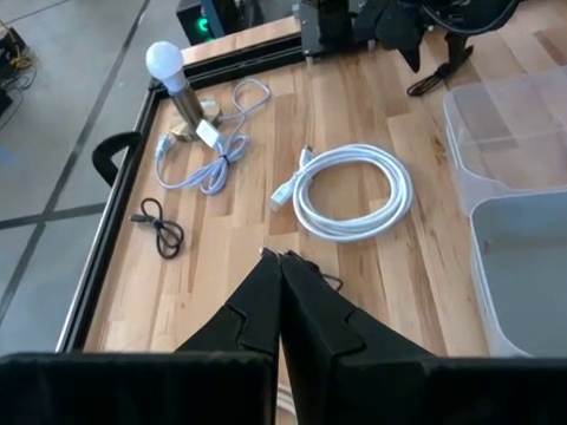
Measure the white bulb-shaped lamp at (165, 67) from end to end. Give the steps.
True size: about 7.7 cm
Opposite edges: (160, 41), (170, 92)
Size in pixels = sqrt((170 - 160)^2 + (92 - 41)^2) = 52 px
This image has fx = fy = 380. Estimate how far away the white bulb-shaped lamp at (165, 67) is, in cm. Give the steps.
Depth = focal length * true size / size in pixels = 380 * 7.7 / 52 = 56.3 cm
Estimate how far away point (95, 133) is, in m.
2.66
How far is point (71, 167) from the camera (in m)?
2.50
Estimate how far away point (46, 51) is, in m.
4.01
